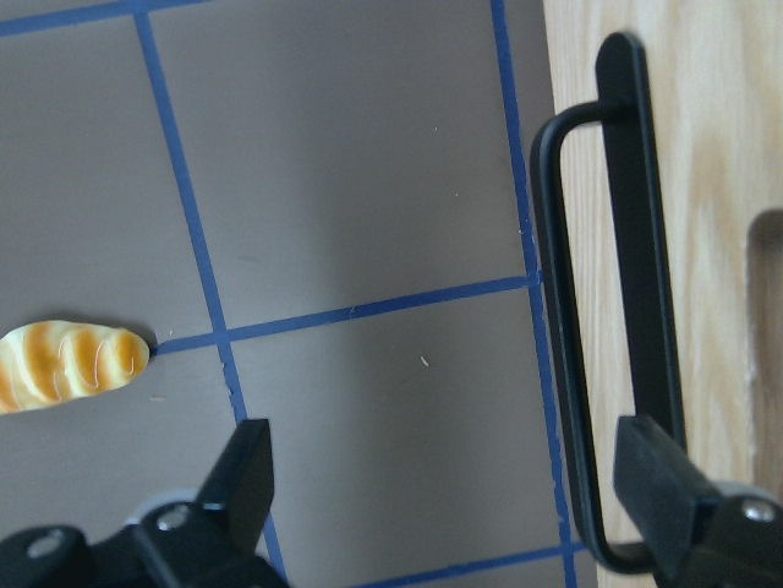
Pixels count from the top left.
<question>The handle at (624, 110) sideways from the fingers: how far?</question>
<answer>69mm right</answer>
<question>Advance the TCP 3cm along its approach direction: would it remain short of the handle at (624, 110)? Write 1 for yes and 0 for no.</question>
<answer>1</answer>
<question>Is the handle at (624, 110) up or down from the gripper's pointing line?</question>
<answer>up</answer>
